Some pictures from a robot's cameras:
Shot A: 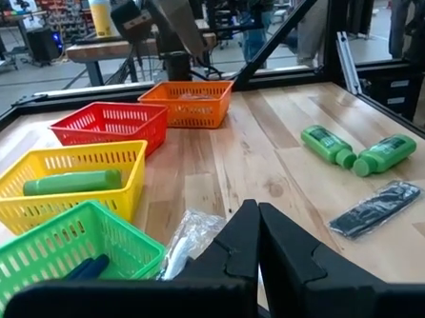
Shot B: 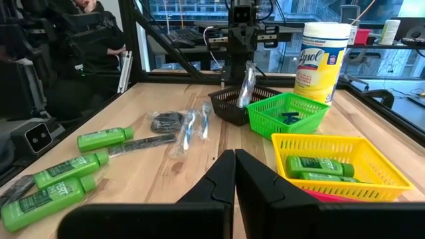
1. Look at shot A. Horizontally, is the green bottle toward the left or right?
Right
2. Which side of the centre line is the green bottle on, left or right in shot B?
Left
